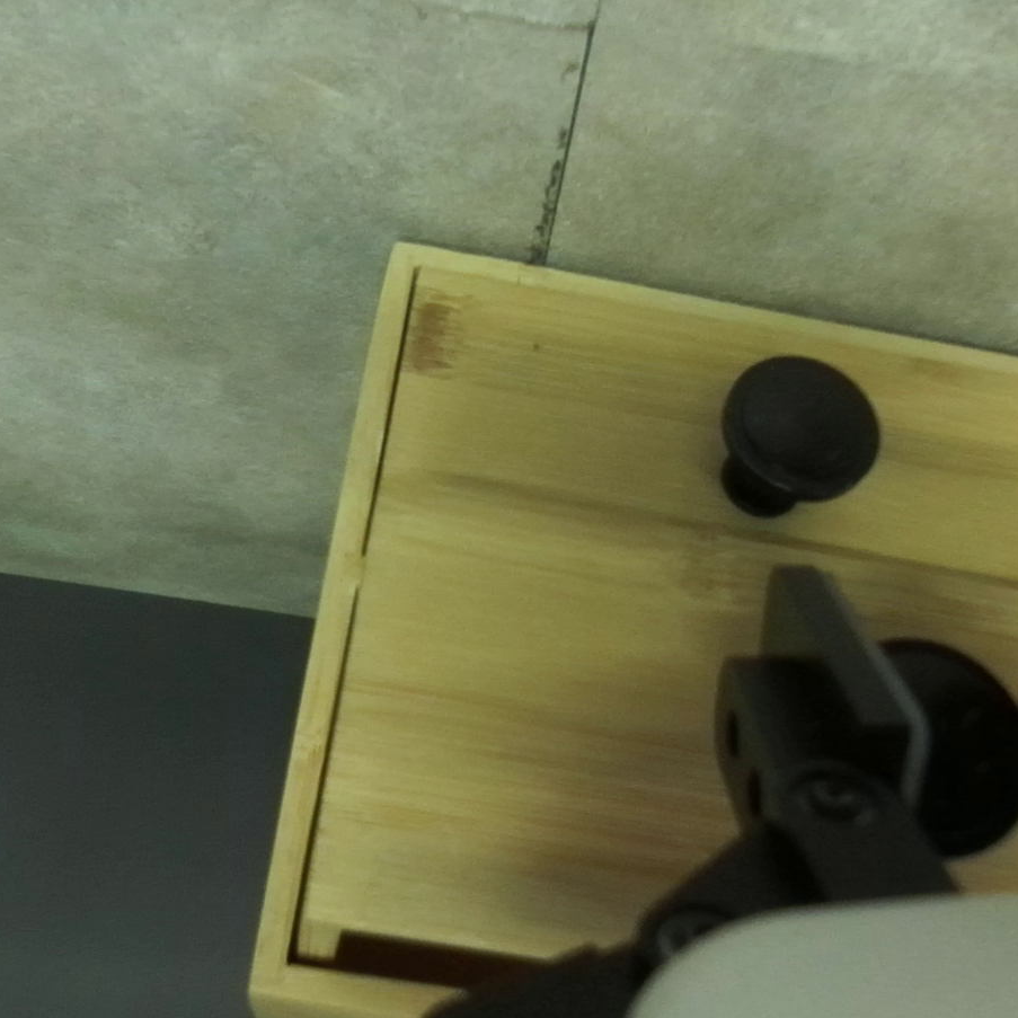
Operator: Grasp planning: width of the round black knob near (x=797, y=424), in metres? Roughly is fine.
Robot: 0.03 metres
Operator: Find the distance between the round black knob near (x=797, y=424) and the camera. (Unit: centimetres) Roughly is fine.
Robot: 21 centimetres, roughly.
